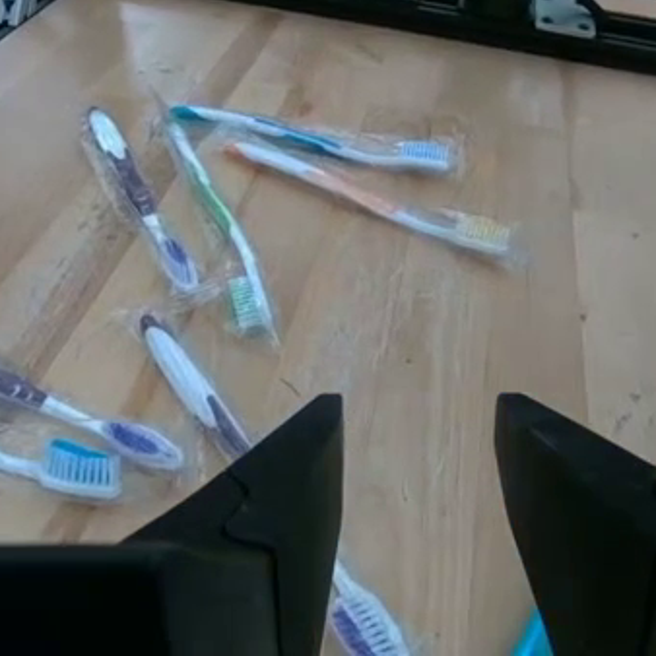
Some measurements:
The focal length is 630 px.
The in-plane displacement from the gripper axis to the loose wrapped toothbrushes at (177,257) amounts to 10.2 cm left and 3.1 cm down.
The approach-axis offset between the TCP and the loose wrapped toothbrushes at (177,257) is 21.2 cm.
